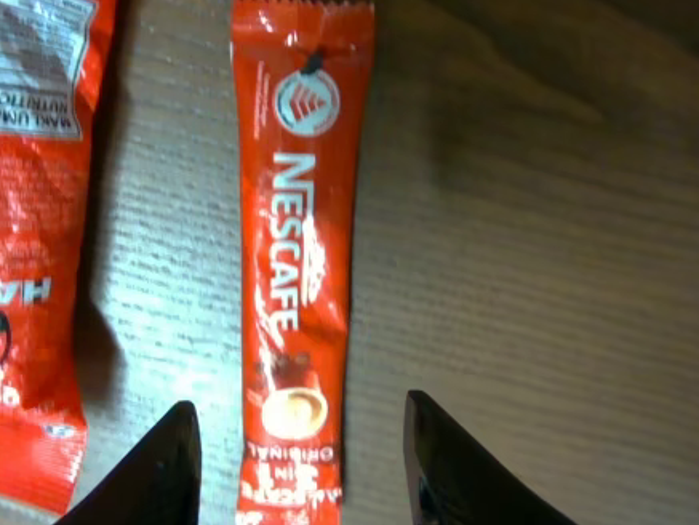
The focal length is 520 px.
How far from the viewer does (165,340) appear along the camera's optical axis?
14.7 centimetres

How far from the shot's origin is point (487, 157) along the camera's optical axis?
13.6 cm

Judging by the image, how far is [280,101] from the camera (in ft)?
0.385

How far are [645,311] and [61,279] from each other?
6.17 inches

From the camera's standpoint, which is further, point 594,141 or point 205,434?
point 205,434

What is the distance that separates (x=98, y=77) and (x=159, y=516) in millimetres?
91

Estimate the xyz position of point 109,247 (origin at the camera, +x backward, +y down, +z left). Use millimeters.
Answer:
(-136, -4, 66)

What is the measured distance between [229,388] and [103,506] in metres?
0.096

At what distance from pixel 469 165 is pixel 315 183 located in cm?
4.1

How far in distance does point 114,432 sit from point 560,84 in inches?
6.32

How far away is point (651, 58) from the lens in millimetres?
131

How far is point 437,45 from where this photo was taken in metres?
0.125

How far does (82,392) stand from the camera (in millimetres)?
152

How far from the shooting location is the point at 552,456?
6.75 inches

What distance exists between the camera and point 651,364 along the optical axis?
0.531ft

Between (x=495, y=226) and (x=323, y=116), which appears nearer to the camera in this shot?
(x=323, y=116)

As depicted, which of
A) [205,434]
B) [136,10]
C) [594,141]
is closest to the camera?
[136,10]

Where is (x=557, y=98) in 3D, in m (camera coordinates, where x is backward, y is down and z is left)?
(-0.132, -0.040, -0.050)

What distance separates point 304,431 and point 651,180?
0.115 metres

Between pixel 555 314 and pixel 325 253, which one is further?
pixel 555 314

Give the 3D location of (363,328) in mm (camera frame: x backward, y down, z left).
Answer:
(-151, 19, -4)

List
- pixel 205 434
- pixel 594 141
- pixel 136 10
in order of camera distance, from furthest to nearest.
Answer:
pixel 205 434
pixel 594 141
pixel 136 10

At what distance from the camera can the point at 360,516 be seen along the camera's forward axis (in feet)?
0.574
